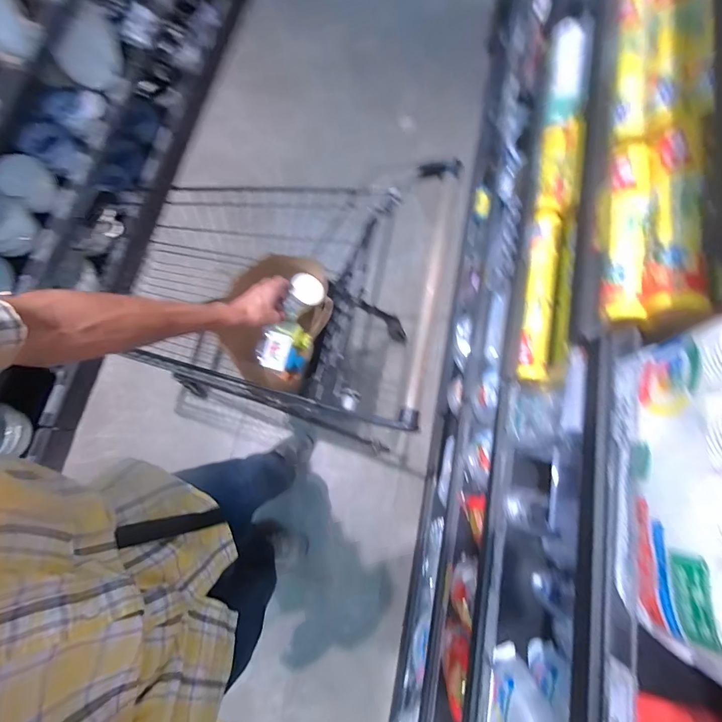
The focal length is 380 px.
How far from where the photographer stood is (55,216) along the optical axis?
1.08 meters

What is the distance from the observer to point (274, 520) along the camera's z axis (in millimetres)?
1274

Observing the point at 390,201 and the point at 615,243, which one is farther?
the point at 390,201

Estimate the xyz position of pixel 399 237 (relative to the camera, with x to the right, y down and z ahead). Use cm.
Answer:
(15.4, -49.0, 149.8)

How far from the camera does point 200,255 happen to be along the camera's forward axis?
40.36 inches

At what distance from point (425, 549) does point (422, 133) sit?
5.980 feet

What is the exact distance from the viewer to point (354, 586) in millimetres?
1208

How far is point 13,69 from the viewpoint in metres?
0.90

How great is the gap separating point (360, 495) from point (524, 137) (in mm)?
1301

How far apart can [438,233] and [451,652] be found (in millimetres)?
1536

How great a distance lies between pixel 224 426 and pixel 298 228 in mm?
829

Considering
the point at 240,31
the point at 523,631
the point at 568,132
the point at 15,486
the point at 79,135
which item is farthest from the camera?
the point at 240,31

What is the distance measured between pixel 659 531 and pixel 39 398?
4.952ft

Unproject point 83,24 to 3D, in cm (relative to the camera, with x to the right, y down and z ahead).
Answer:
(-79.3, -96.0, 108.2)

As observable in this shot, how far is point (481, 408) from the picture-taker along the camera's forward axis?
0.93 meters

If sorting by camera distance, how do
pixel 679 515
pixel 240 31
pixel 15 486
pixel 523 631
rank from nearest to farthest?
pixel 15 486
pixel 679 515
pixel 523 631
pixel 240 31

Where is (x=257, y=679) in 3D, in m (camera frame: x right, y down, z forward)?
(-0.318, 0.977, 1.162)

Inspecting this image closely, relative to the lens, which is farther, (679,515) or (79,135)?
(79,135)

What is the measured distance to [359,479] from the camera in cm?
136.5

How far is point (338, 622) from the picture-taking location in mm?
1198

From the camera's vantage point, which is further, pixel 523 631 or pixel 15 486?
pixel 523 631

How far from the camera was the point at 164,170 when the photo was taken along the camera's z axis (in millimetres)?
1488

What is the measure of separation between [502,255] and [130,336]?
91.3 centimetres
